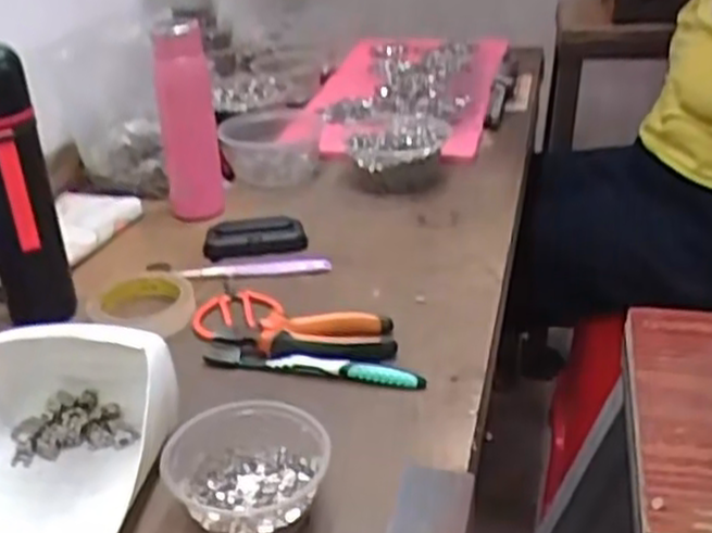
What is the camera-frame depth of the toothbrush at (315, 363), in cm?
70.5
